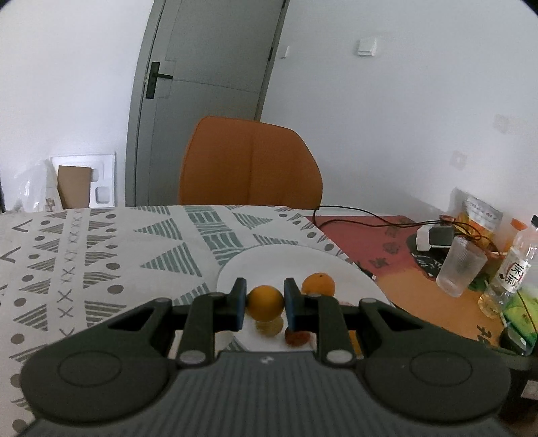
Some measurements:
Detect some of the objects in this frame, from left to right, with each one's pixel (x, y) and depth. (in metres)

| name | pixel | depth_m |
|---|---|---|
| brown cardboard piece | [74, 182] | 1.205 |
| white foam tray | [102, 193] | 1.360 |
| gray door | [216, 53] | 1.302 |
| brown leather chair | [226, 161] | 0.709 |
| white round plate | [267, 265] | 0.317 |
| brown round fruit | [271, 328] | 0.236 |
| brown round fruit | [298, 339] | 0.231 |
| white power adapter | [429, 236] | 0.525 |
| clear plastic cup | [464, 260] | 0.361 |

